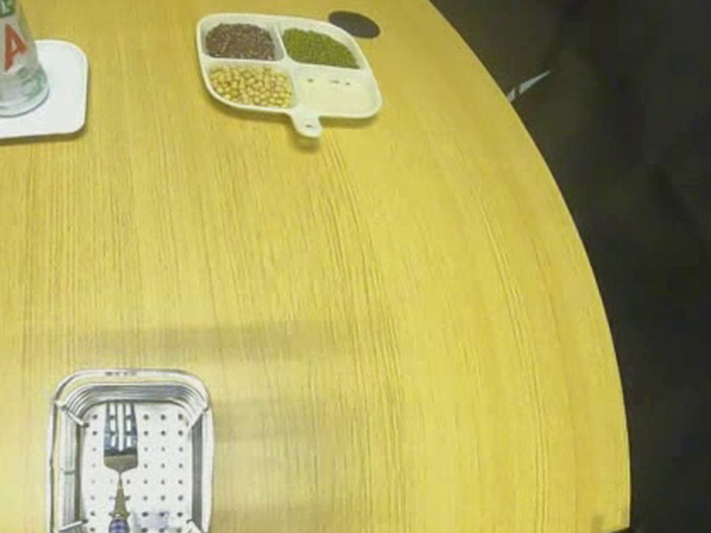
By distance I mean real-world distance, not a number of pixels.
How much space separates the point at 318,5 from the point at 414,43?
0.114 m

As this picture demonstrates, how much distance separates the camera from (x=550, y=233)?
49.3cm

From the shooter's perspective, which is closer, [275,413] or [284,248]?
[275,413]

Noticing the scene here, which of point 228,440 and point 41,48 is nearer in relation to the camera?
point 228,440

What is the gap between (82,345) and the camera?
0.321m

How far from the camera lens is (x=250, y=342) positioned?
35.6 cm

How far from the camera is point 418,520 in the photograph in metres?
0.332

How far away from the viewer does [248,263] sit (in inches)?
15.13

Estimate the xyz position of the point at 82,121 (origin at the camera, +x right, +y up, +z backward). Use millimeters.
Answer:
(-204, 144, -403)

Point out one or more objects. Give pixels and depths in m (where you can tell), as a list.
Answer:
- wooden table (279, 311): 0.373 m
- metal holder (131, 467)

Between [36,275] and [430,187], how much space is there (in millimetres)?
323

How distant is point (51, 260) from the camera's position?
345 mm

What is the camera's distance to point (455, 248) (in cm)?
44.5

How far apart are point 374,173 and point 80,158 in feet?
0.768

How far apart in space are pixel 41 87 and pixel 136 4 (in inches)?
7.87

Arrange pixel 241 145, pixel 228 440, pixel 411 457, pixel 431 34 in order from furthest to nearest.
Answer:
1. pixel 431 34
2. pixel 241 145
3. pixel 411 457
4. pixel 228 440

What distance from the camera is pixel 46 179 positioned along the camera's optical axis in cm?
37.8

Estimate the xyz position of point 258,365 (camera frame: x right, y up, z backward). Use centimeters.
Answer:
(-6.2, -7.3, -34.9)
